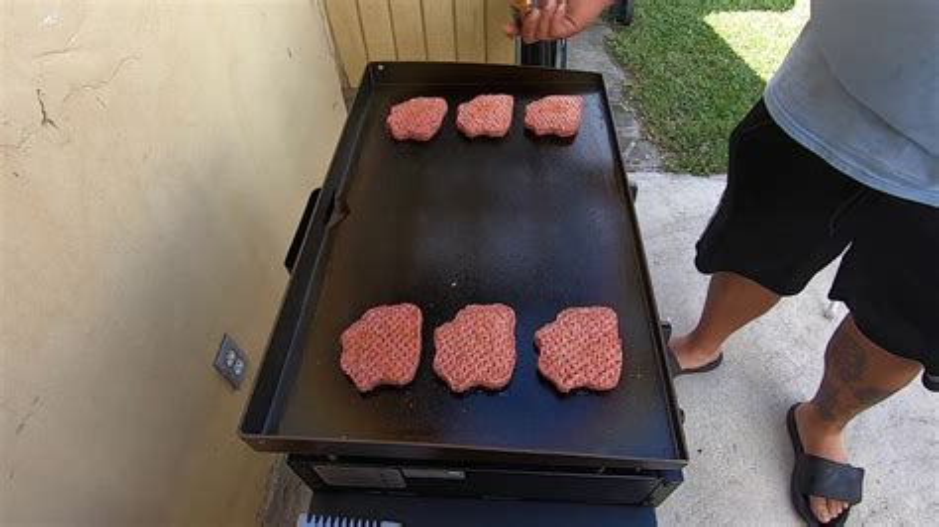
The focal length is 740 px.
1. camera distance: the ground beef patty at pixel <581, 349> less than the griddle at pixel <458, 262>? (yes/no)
yes
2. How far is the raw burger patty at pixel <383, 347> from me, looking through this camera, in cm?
around 100.9 centimetres
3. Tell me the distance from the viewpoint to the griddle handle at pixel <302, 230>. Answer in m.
around 1.166 metres
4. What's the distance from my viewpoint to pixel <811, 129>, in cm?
around 104.1 centimetres
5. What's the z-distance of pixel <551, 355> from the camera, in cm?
around 101.3 centimetres
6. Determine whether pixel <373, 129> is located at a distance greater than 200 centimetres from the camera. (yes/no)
no
